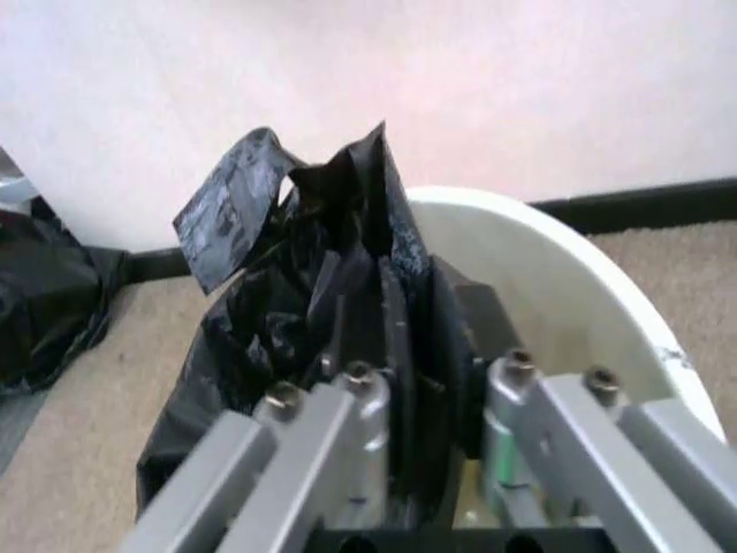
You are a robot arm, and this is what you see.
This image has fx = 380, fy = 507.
Give the depth of point (x=560, y=169) relative to the camera.
Options: 47.1 cm | 5.6 cm | 11.3 cm | 23.1 cm
47.1 cm

How far back from the lens is point (x=439, y=43)?
Options: 22.7 cm | 74.0 cm | 41.0 cm | 12.5 cm
41.0 cm

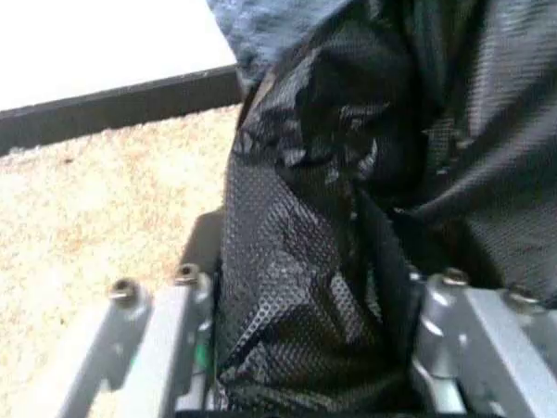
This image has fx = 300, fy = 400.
Give the depth of point (x=63, y=259) relative to the camera.
Options: 34.7 cm | 10.3 cm | 5.6 cm | 18.9 cm
34.7 cm

How far back from the lens is point (x=98, y=292)?
Options: 57.8 cm | 33.1 cm
33.1 cm

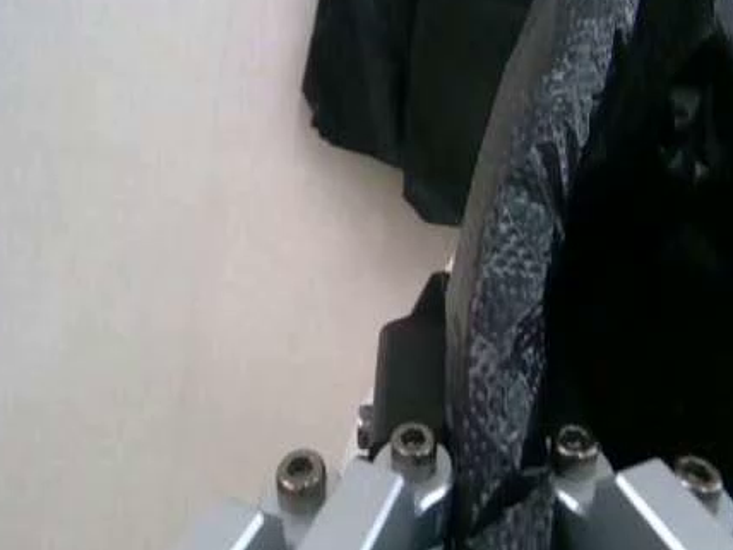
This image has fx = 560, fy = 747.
Give the depth of the bag at pixel (x=509, y=340) relative to the camera.
Options: 4.3 cm | 8.7 cm | 2.1 cm | 1.0 cm
8.7 cm

How far back from the lens is point (x=391, y=134)?
Options: 37.1 cm | 21.0 cm
37.1 cm

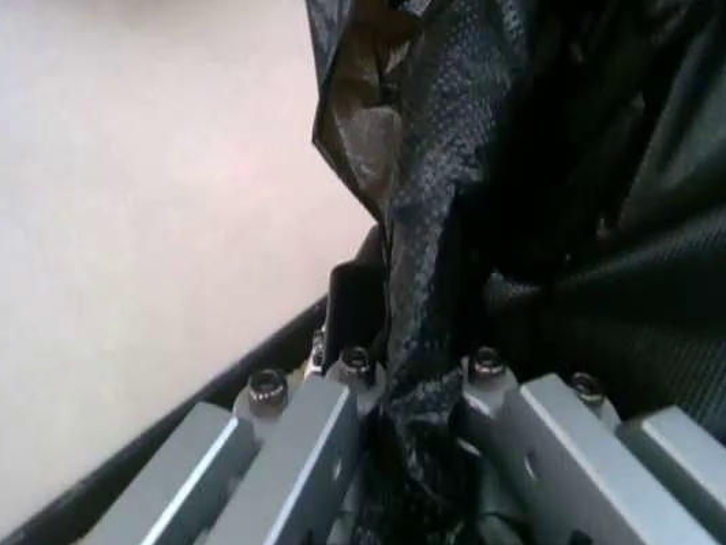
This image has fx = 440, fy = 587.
Give the depth of point (x=165, y=374) relative to the camera.
Options: 100.2 cm | 46.2 cm
46.2 cm

How far back from the lens is point (x=113, y=256)?
Options: 39.0 cm | 147.4 cm | 75.8 cm | 286.5 cm
39.0 cm

